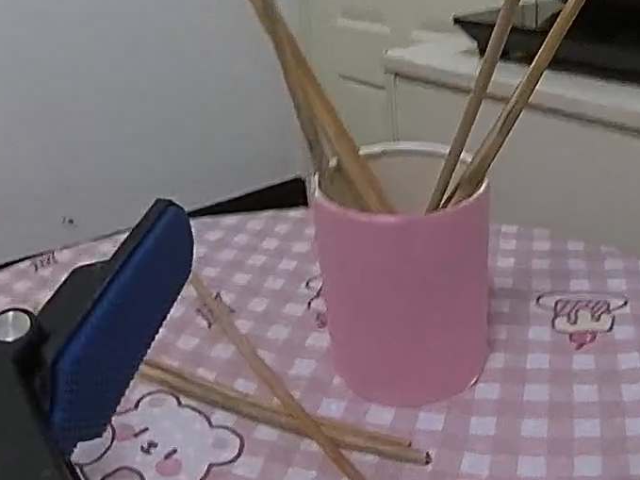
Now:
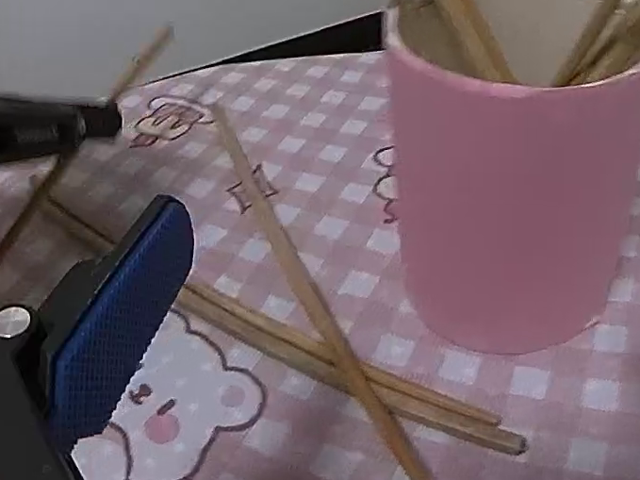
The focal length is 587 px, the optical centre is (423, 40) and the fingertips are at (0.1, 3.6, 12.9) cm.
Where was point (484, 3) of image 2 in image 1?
[376, 168]
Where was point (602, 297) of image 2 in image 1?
[480, 365]
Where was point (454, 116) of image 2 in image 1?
[359, 240]
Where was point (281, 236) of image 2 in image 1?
[242, 339]
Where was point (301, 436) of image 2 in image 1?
[272, 464]
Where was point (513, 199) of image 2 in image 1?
[401, 289]
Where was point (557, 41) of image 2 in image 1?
[425, 188]
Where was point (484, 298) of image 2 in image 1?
[391, 362]
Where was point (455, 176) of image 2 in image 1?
[363, 277]
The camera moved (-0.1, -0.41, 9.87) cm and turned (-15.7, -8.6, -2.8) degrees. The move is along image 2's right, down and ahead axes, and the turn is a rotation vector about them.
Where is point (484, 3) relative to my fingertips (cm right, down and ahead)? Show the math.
Match in image 1: (376, 168)
Lens distortion: too large to triangulate
Estimated depth ~ 20.1 cm
Right of the camera = (x - centre x) * depth / focal length = (484 - 423) * 20.1 / 587 = 2.1 cm
Down from the camera = (y - centre y) * depth / focal length = (3 - 40) * 20.1 / 587 = -1.3 cm
Offset = (right, down, depth) - fingertips = (2.1, -1.3, 20.1) - (0.1, 3.6, 12.9) = (2.0, -4.9, 7.2) cm
If I closed now, would that point be between the fingertips? no
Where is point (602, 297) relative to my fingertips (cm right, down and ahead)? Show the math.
Match in image 1: (480, 365)
Lens distortion: too large to triangulate
Estimated depth ~ 18.4 cm
Right of the camera ~ 6.3 cm
Down from the camera ~ 9.0 cm
Offset = (right, down, depth) - fingertips = (6.3, 9.0, 18.4) - (0.1, 3.6, 12.9) = (6.2, 5.4, 5.5) cm
If I closed now, would that point be between the fingertips? no
